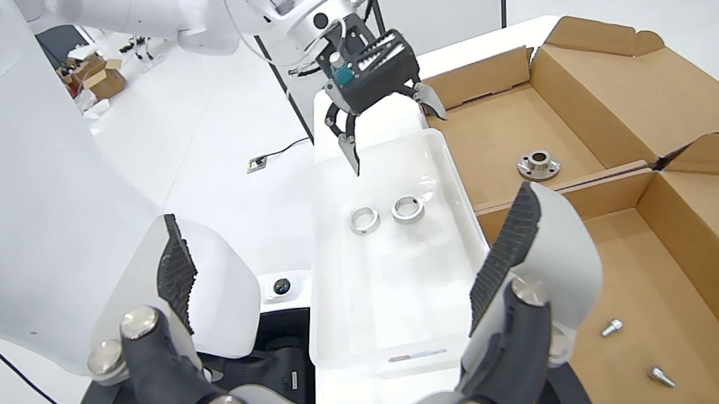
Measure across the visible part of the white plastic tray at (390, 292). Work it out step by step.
True span ≈ 31.4 cm
Edge pixels: (396, 375), (402, 137)
Span in pixels = √((402 - 396)² + (375 - 137)²) = 238 px
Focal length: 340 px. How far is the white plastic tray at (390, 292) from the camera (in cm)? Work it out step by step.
Distance = focal length × true span / span in pixels = 340 × 31.4 / 238 = 44.9 cm
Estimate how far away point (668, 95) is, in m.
0.469
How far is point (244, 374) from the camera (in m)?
0.468
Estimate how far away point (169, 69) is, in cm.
395.6
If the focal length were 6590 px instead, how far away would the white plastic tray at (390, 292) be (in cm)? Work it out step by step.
Distance = focal length × true span / span in pixels = 6590 × 31.4 / 238 = 869.4 cm
